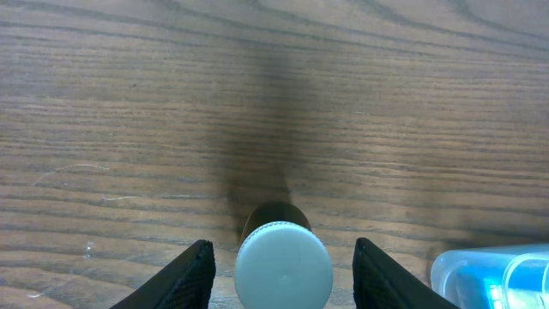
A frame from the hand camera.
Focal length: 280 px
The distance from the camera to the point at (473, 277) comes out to 6 inches.
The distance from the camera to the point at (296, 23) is 9 inches.
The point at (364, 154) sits 8 inches from the camera.
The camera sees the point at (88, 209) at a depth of 7 inches.
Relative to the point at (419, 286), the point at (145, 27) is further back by 6 inches.
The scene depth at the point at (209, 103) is 8 inches.
